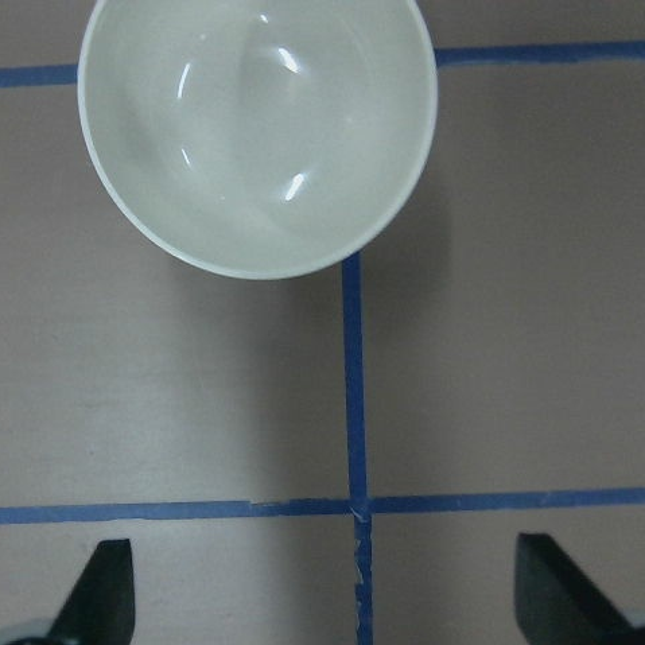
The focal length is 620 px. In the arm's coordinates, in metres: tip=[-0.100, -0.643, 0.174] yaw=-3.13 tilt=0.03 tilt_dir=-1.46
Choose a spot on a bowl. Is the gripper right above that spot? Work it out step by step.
Bowl: pixel (257, 131)
Where the gripper would land: (297, 399)
Offset right in the image ≈ -0.017 m
Offset up in the image ≈ 0.143 m
Image right, in the arm's axes = (cos(yaw), sin(yaw)) = (cos(-3.13), sin(-3.13)) = (-1.000, -0.012)
Image up, in the arm's axes = (-sin(yaw), cos(yaw)) = (0.012, -1.000)
Move = offset right × image right + offset up × image up = -0.017 × (-1.000, -0.012) + 0.143 × (0.012, -1.000) = (0.019, -0.143) m
Target = tip + move = (-0.100, -0.643) + (0.019, -0.143) = (-0.081, -0.786) m
Length of the move = √(0.019² + (-0.143)²) = 0.144 m
Lined up (within 0.02 m)? 0.144 ≥ 0.02, so no
